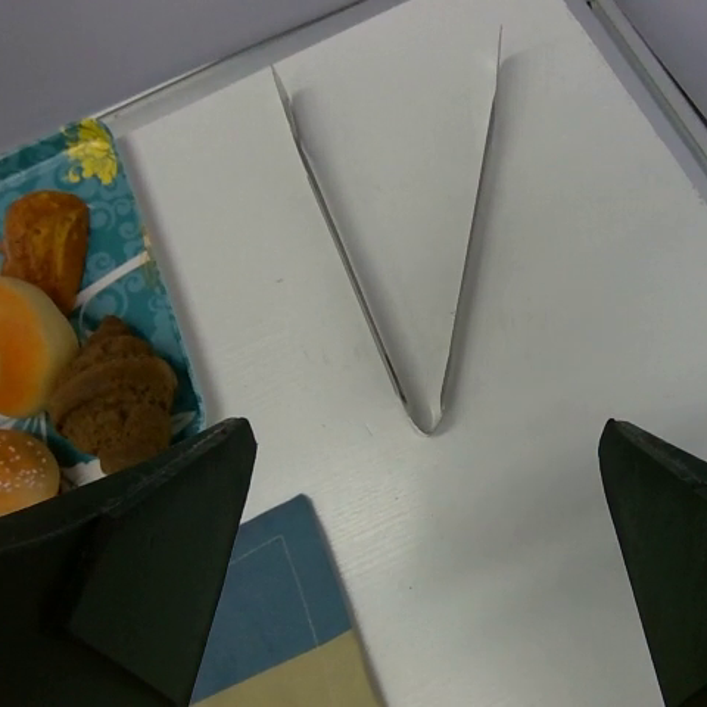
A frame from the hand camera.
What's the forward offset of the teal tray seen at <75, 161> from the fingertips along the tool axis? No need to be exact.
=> Approx. 30 centimetres.
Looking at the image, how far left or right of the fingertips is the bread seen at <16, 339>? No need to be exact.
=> 24 centimetres to the left.
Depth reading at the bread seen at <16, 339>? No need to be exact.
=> Approx. 33 centimetres.
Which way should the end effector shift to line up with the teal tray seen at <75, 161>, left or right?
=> Left.
